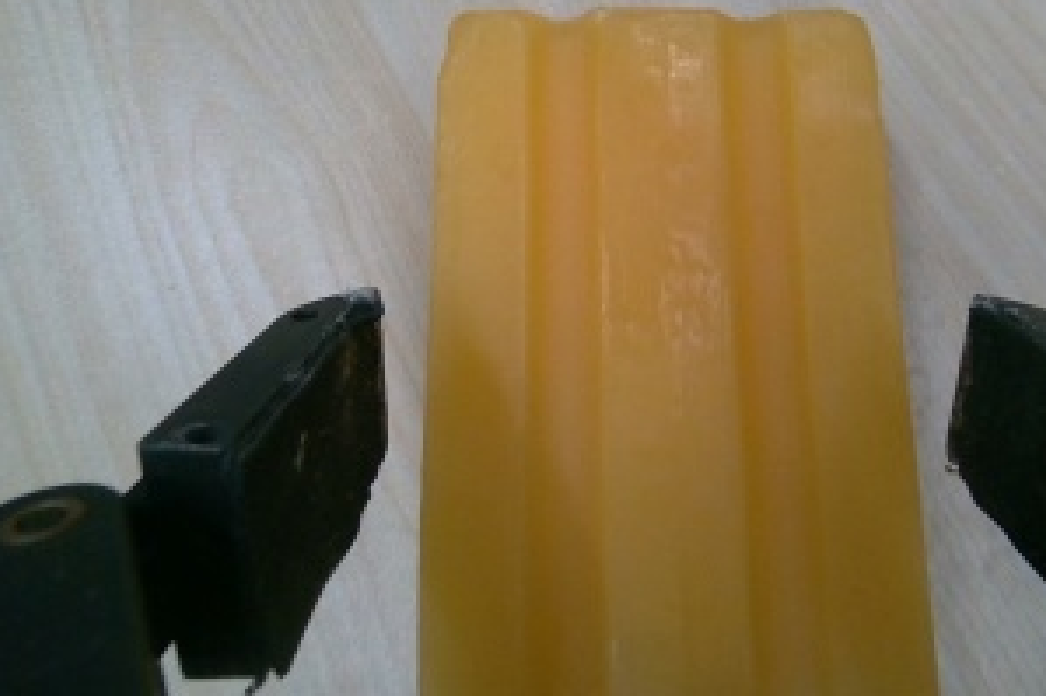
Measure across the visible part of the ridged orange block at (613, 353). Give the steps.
Actual size ≈ 6.9 cm
Opposite edges: (432, 353), (900, 353)
Apparent size = 900 - 432 = 468 px
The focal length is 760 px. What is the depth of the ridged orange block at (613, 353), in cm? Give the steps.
Distance = focal length * actual size / apparent size = 760 * 6.9 / 468 = 11.2 cm
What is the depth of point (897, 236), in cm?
14.7
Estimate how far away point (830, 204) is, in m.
0.12
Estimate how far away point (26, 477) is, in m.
0.14
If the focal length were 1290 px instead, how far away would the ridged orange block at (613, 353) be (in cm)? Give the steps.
Distance = focal length * actual size / apparent size = 1290 * 6.9 / 468 = 19.0 cm
